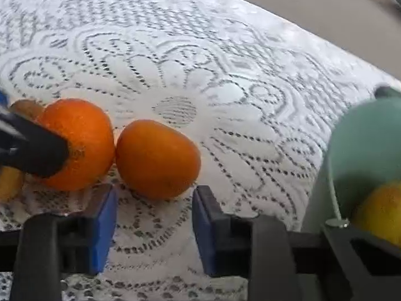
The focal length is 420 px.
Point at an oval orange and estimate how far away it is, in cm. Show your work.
Position in the image: (158, 158)
Edges: (143, 197), (169, 127)
Size in the image = √((169 − 143)² + (197 − 127)²) = 75 px
Actual size ≈ 3.7 cm
Distance = focal length × actual size / size in the image = 420 × 3.7 / 75 = 20.7 cm
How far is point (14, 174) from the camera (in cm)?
18.2
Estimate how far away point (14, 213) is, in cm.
18.7
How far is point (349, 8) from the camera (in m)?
0.607
